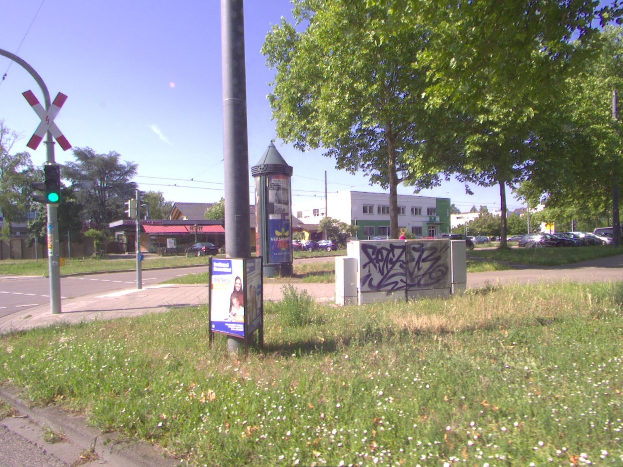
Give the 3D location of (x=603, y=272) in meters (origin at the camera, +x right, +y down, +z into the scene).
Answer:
(10.93, 1.38, 13.92)

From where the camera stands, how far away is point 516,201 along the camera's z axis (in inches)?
1346

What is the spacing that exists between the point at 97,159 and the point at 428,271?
74.1 m

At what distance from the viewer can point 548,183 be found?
20.3 m

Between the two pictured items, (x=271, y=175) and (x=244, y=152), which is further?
(x=271, y=175)

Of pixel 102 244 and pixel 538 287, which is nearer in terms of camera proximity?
pixel 538 287

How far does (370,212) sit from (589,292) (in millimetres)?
63635

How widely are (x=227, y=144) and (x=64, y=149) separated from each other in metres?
6.14

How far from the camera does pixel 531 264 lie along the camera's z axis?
18.1 meters

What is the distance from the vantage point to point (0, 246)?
4334 centimetres

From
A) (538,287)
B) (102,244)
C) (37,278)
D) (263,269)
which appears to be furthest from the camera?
(102,244)

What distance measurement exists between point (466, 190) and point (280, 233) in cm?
1244

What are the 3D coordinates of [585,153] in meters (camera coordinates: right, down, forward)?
(17.66, -4.92, 24.13)

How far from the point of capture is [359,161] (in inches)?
1028

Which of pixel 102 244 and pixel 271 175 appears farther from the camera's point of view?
pixel 102 244

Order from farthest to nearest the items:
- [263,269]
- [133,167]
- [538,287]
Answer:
[133,167] → [538,287] → [263,269]

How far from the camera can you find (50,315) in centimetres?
831

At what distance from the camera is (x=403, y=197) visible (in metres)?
74.3

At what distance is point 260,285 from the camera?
16.3ft

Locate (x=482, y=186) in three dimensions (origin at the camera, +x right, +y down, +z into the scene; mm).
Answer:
(9209, -2404, 20329)

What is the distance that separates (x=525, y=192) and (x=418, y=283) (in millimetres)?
30667

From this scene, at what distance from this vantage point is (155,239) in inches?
2180

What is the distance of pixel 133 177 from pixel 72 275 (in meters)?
62.3
